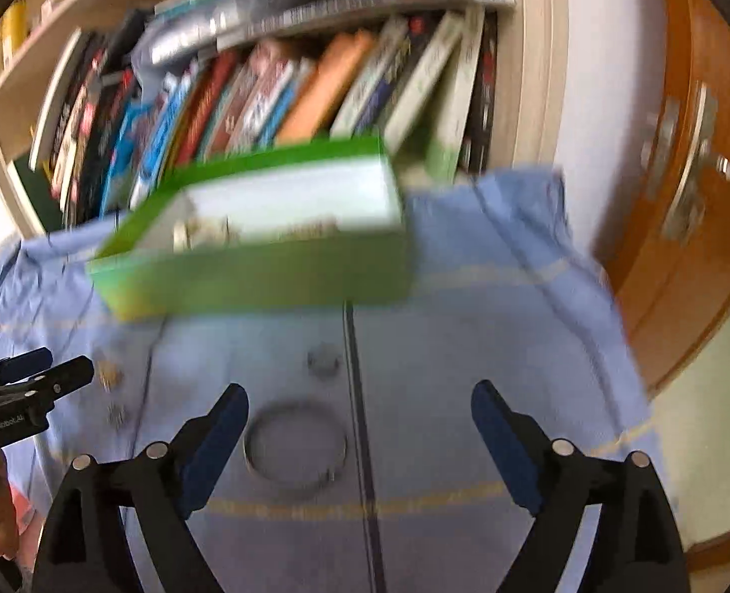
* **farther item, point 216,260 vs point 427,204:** point 427,204
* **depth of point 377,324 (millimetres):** 222
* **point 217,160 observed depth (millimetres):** 325
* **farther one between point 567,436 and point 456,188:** point 456,188
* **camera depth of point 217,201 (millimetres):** 365
